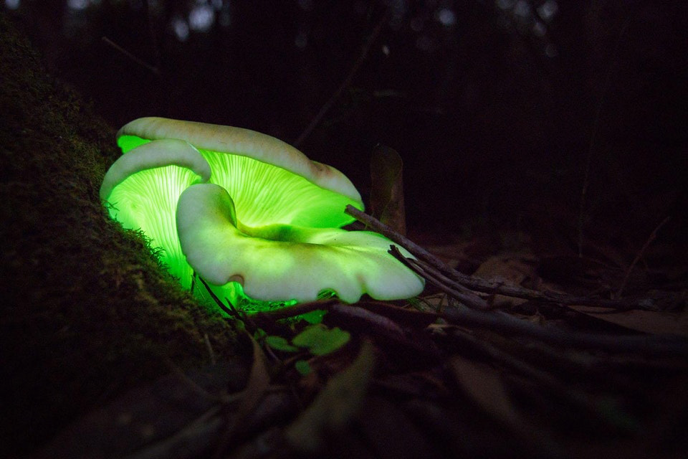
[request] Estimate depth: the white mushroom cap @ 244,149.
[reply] It's roughly 26.9 cm from the lens.
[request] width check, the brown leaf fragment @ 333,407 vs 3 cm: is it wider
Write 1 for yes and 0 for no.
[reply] 0
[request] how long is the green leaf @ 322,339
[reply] It's about 3.1 cm long.
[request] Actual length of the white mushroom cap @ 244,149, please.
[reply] Approximately 15.6 cm.
